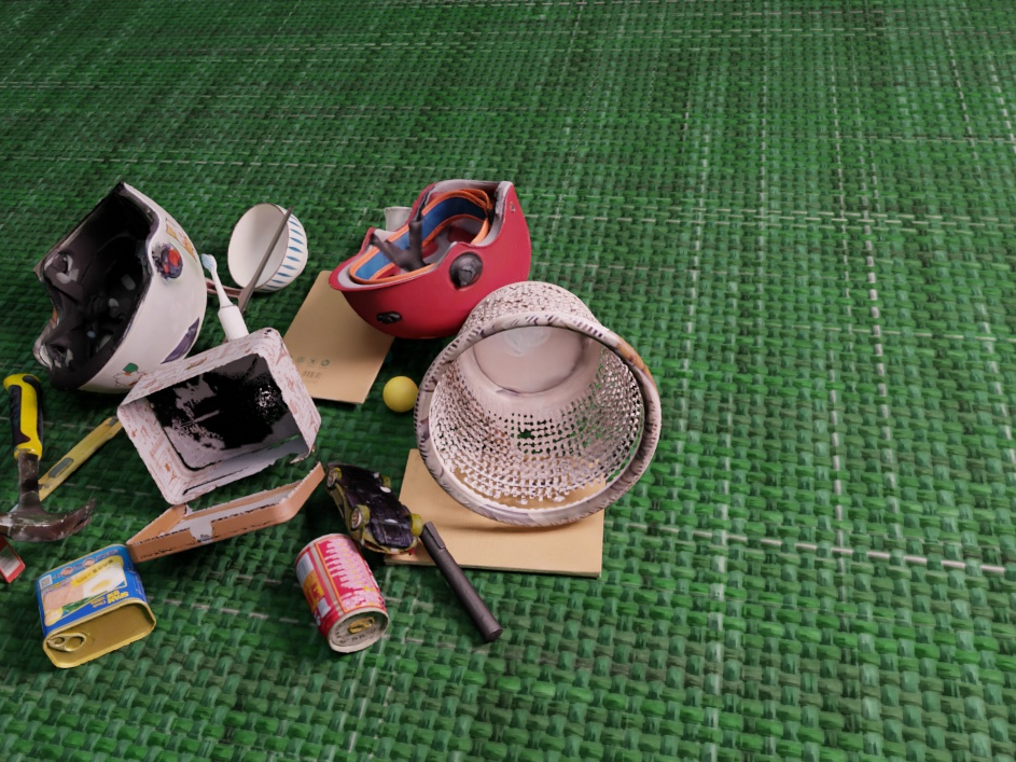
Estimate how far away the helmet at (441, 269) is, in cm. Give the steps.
Endpoints: (355, 312), (517, 194)
Physical span ≈ 23.0 cm
Apparent span = √((517 − 355)² + (312 − 194)²) = 200 px
Focal length ≈ 990 px
Depth = focal length × physical span / apparent span = 990 × 23.0 / 200 = 113.8 cm
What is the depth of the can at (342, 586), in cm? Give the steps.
Endpoints: (320, 537), (366, 648)
Physical span ≈ 11.3 cm
Apparent span = √((366 − 320)² + (648 − 537)²) = 120 px
Depth = focal length × physical span / apparent span = 990 × 11.3 / 120 = 93.2 cm
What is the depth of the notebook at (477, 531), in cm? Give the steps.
Endpoints: (398, 498), (603, 514)
Physical span ≈ 20.9 cm
Apparent span = √((603 − 398)² + (514 − 498)²) = 206 px
Depth = focal length × physical span / apparent span = 990 × 20.9 / 206 = 100.4 cm
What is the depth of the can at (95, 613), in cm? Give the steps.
Endpoints: (42, 630), (143, 588)
Physical span ≈ 10.7 cm
Apparent span = √((143 − 42)² + (630 − 588)²) = 109 px
Depth = focal length × physical span / apparent span = 990 × 10.7 / 109 = 97.2 cm
